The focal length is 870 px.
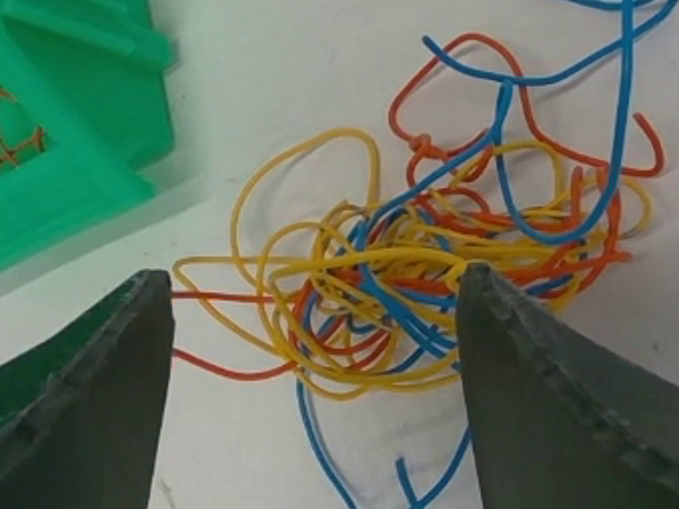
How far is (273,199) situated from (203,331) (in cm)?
5.1

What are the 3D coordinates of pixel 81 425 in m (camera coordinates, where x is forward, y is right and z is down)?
(0.093, -0.028, 0.018)

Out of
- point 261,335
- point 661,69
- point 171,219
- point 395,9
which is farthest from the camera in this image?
point 171,219

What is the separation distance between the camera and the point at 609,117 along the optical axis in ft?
0.713

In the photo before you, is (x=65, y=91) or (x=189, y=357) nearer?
(x=65, y=91)

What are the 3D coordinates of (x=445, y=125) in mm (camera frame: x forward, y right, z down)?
(242, 30, -37)

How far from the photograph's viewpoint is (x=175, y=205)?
0.974 feet

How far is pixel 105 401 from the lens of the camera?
10.3cm

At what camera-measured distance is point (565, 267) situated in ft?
0.714

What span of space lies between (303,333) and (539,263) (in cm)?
7.4

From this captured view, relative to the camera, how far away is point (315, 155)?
0.875 ft

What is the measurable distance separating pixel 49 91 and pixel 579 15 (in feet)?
0.483

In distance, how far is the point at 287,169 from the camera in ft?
0.892

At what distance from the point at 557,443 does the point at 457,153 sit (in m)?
0.156

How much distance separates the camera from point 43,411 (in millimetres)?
86

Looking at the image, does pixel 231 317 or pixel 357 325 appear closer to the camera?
pixel 357 325

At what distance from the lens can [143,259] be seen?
0.304 meters

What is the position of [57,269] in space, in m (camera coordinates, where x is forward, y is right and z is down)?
(0.328, -0.108, 0.005)

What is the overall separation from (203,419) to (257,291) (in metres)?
0.047

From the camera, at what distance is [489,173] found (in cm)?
23.4

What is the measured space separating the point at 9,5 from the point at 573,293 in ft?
0.559

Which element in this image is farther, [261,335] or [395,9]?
[261,335]

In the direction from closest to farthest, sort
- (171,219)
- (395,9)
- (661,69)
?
(661,69), (395,9), (171,219)
